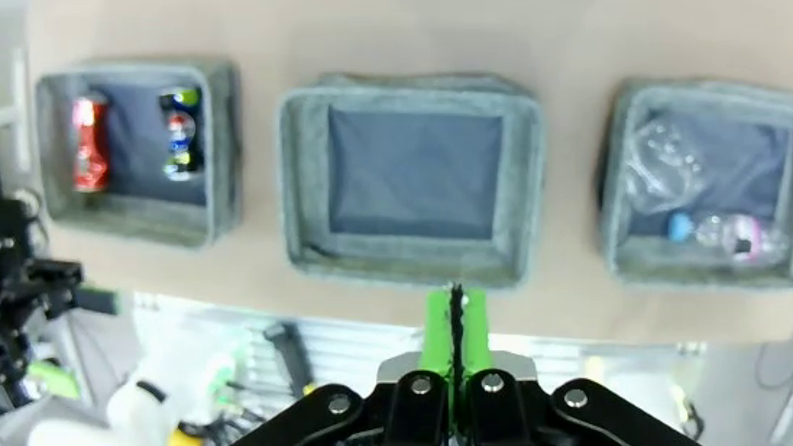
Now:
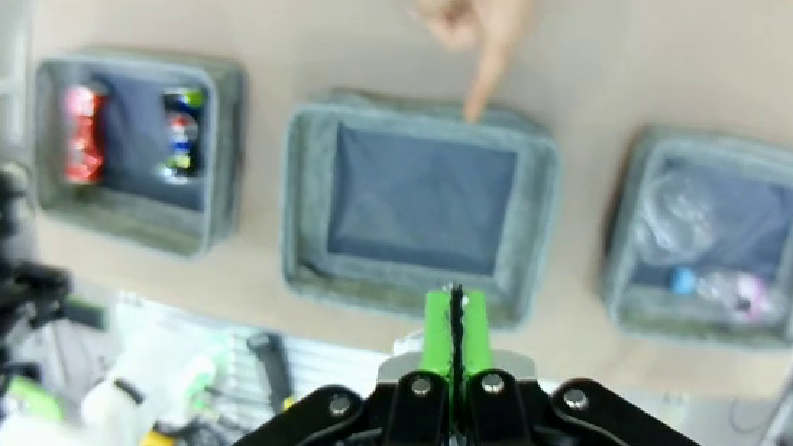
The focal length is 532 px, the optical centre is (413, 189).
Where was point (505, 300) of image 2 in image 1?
[505, 262]
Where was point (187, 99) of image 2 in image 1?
[182, 97]
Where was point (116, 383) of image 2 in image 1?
[138, 384]
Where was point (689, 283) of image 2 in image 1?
[686, 229]
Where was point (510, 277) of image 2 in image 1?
[508, 239]
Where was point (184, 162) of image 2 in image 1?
[184, 159]
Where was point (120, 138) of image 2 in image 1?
[123, 144]
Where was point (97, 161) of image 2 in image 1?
[102, 168]
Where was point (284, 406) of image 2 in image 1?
[305, 393]
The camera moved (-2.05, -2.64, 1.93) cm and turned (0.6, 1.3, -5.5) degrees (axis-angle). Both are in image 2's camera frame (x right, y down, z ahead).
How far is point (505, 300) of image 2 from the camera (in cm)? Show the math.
In image 1: (505, 262)
Lens distortion: small
With the camera's turn undone = (505, 262) rotated by (-0.6, -1.3, 5.5) degrees = (485, 275)
Shift in y = 275 - 300 = -25 px
Pixels from centre = 275 - 189 = 86 px
Depth = (focal length * move down - pixels from centre * move ahead) / shift = (532 * (-2.64) - 86 * 1.93) / (-25) = (-1404.48 - 165.98) / (-25) = -1570.46 / (-25) = 62.8 cm
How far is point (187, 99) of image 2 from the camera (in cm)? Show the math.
In image 1: (182, 97)
Lens distortion: too large to triangulate
Estimated depth ~ 57.2 cm
